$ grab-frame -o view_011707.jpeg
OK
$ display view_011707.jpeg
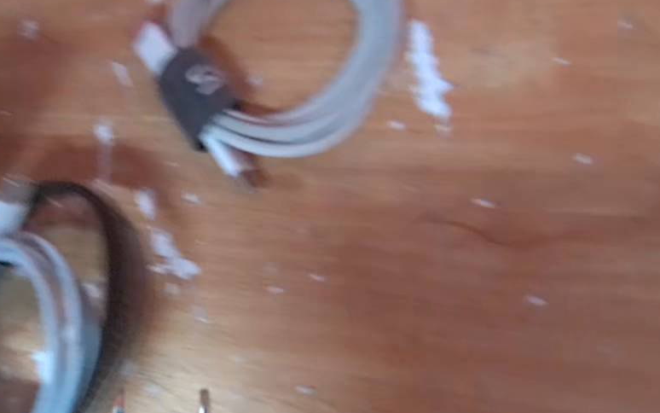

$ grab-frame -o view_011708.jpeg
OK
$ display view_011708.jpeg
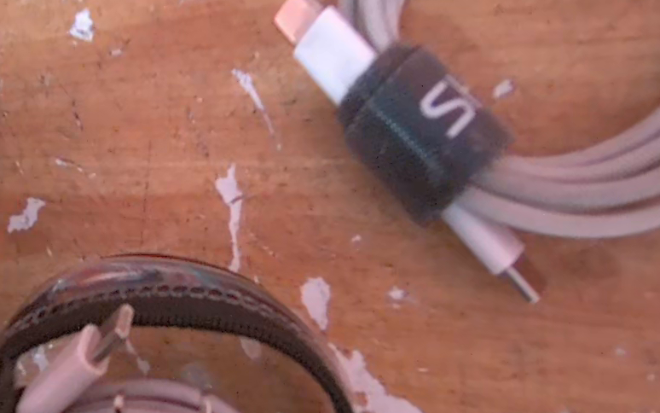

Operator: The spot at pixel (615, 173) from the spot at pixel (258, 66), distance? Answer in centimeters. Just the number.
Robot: 7
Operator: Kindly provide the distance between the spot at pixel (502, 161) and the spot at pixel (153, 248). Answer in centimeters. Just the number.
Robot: 7
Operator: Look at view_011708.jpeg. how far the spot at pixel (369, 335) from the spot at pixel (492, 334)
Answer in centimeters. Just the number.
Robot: 2
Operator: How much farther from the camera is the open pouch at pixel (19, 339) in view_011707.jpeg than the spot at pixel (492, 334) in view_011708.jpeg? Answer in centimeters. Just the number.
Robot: 6
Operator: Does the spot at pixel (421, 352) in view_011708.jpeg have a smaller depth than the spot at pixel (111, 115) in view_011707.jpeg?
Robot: yes
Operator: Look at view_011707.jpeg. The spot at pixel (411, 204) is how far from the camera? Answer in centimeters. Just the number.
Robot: 18
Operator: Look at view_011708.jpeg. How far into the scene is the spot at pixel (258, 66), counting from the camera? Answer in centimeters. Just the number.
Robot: 13
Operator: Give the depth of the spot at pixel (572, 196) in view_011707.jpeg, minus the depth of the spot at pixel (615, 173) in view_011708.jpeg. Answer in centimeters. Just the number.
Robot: 7
